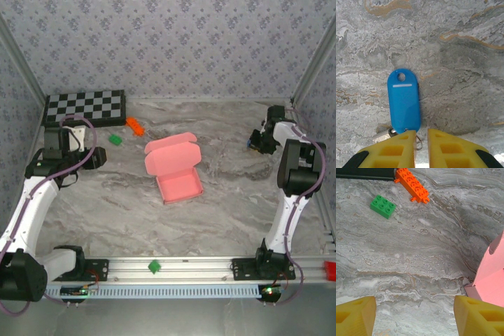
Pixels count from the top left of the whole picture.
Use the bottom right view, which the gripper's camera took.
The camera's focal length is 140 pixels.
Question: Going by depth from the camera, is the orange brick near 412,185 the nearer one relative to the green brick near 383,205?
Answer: No

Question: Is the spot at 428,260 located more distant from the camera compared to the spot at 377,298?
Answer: Yes

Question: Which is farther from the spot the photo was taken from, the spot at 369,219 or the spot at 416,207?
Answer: spot at 416,207

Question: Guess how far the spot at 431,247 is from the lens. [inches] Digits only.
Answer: 13.2

